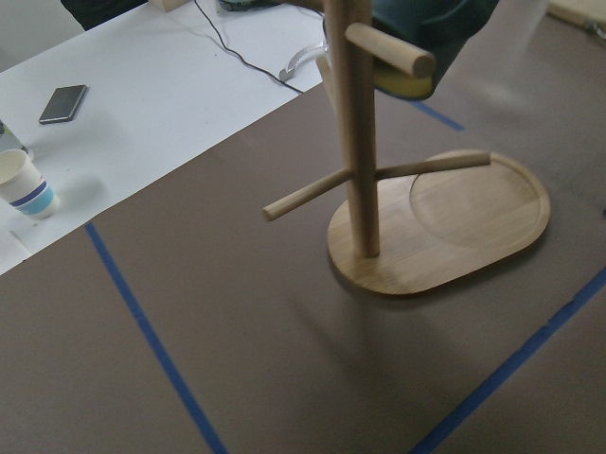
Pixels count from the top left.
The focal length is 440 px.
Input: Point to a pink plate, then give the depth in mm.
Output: No pink plate visible.
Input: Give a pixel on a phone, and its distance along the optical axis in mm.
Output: (62, 103), 856 mm
